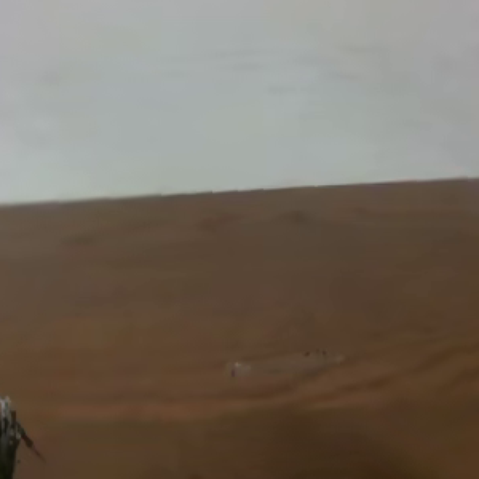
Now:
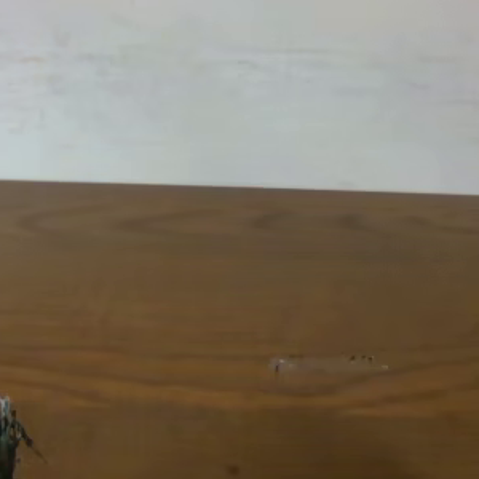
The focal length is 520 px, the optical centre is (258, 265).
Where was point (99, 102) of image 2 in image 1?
[37, 123]
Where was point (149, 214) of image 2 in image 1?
[98, 231]
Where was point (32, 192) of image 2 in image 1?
out of view
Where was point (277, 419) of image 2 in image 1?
[236, 422]
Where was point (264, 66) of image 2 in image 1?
[199, 72]
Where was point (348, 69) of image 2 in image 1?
[283, 69]
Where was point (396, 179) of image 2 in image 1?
[342, 173]
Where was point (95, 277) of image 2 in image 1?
[45, 299]
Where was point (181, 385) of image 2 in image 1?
[138, 399]
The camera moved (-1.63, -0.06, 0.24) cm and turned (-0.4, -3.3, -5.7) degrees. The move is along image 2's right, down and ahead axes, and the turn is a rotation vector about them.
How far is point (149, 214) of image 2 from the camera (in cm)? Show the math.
Same point in image 1: (98, 231)
Lens distortion: small
Corrected for the turn = (98, 231) rotated by (0.4, 3.3, 5.7) degrees = (134, 214)
Shift in x = 134 - 149 = -15 px
Pixels from centre = 134 - 258 = -124 px
Depth = (focal length * move right - pixels from centre * move ahead) / shift = (520 * (-1.63) - (-124) * 0.24) / (-15) = (-847.6 - (-29.76)) / (-15) = -817.84 / (-15) = 54.5 cm
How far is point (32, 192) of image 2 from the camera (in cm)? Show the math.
Same point in image 1: out of view, so can't triangulate
Depth by eye: about 59.0 cm
